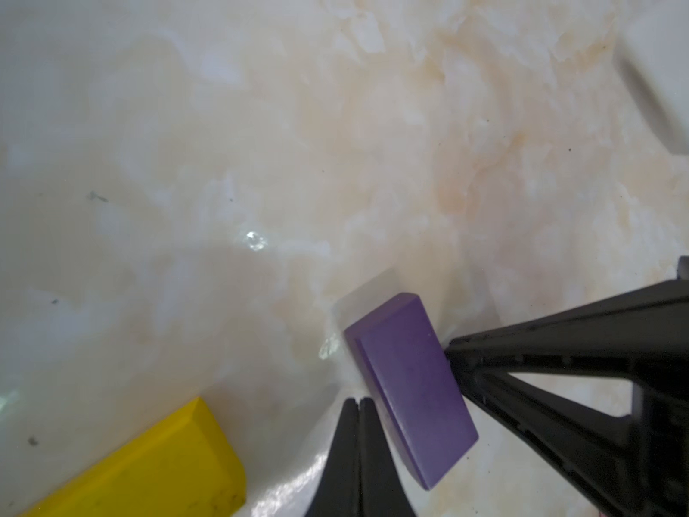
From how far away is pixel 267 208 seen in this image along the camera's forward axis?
0.343ft

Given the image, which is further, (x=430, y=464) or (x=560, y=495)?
(x=560, y=495)

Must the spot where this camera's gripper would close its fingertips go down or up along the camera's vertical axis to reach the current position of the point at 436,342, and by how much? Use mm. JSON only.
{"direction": "up", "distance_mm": 19}

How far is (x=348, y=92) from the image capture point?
0.12 meters

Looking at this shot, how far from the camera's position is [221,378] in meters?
0.10

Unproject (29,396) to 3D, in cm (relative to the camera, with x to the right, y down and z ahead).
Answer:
(-8.4, 3.5, 8.3)

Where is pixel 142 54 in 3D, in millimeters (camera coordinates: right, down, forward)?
(-64, -61, 94)

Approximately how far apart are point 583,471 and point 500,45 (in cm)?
17.6

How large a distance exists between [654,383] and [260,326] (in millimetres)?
109

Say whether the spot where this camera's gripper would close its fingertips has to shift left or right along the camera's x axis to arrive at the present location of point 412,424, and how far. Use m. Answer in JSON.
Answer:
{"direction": "right", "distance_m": 0.019}

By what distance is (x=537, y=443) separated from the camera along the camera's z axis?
0.322ft

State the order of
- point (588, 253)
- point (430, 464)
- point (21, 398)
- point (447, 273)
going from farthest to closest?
1. point (588, 253)
2. point (447, 273)
3. point (430, 464)
4. point (21, 398)

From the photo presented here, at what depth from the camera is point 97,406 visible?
0.287ft

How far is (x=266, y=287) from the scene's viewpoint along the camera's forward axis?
10.3 cm

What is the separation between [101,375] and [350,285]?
0.08 m

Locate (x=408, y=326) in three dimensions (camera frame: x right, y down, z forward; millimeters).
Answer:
(23, 23, 103)

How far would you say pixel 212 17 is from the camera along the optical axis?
0.333ft

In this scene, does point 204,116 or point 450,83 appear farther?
point 450,83

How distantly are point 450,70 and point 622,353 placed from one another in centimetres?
12.6

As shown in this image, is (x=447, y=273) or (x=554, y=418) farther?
(x=447, y=273)

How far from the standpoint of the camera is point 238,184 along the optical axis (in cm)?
10.2

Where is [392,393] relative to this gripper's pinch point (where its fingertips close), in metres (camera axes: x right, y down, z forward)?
(0.011, -0.005, 0.004)

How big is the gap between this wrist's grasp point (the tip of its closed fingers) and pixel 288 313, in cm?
4.1

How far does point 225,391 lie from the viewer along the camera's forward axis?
0.10 metres

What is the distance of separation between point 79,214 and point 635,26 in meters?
0.15

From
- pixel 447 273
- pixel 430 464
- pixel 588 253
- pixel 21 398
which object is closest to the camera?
pixel 21 398

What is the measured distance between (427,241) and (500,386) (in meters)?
0.06
